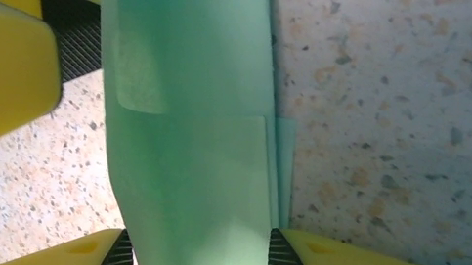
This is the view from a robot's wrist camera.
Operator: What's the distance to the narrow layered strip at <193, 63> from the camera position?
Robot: 10.9 cm
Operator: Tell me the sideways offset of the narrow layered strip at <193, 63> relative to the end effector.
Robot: 0.2 cm to the left
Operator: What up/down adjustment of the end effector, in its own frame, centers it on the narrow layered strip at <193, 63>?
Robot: 3.5 cm up
